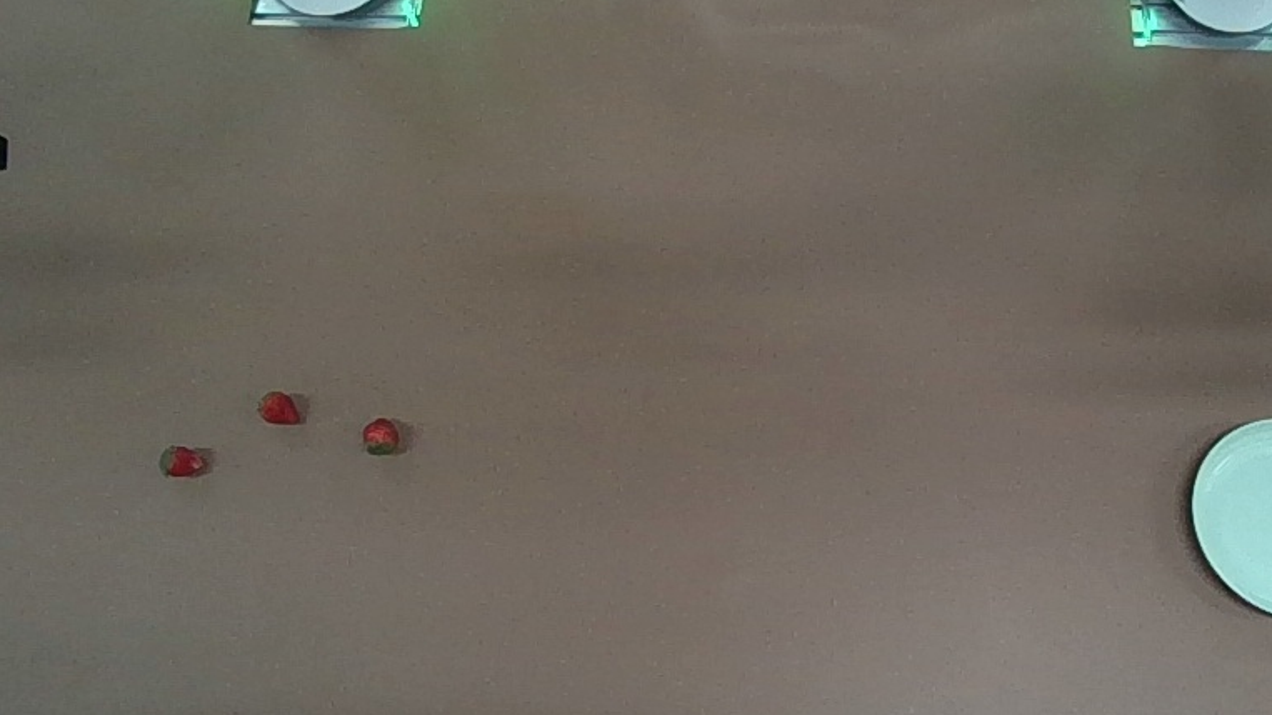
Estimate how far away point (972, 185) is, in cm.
118.6
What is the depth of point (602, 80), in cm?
123.4
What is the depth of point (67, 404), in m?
1.114
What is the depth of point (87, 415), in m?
1.107
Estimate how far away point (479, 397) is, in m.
1.110
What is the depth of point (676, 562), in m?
1.058
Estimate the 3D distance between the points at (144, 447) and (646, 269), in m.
0.534
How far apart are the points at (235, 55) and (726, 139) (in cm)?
57.1
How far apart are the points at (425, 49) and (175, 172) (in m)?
0.304
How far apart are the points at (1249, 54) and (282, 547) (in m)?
1.176
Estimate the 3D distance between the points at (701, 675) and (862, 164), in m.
0.574
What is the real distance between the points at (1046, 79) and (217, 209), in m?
0.927
